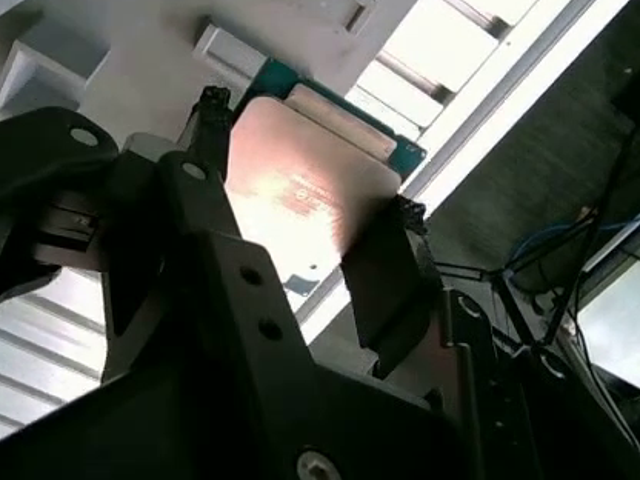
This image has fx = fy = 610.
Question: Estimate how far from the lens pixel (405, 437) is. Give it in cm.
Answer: roughly 8.4 centimeters

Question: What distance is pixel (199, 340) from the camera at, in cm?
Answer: roughly 7.9 centimeters

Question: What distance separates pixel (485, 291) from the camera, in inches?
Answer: roughly 54.4 inches

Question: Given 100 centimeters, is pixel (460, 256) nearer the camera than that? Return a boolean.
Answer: false

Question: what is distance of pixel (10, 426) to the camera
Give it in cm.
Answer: roughly 42.8 centimeters

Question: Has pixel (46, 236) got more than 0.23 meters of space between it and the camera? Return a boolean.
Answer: false

